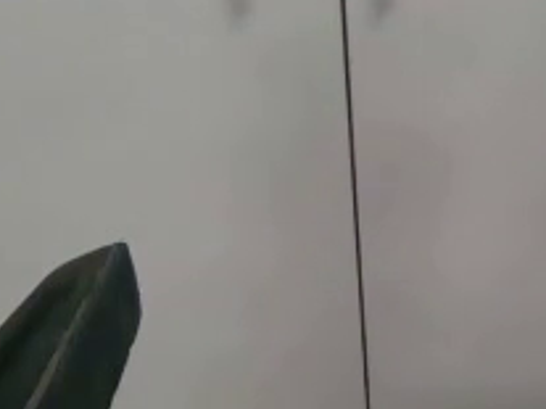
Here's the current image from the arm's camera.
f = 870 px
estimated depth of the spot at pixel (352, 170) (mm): 588
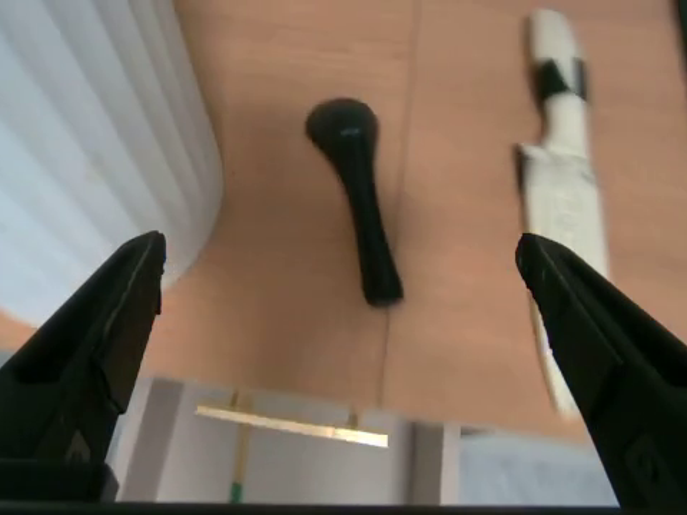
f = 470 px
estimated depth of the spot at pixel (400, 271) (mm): 303
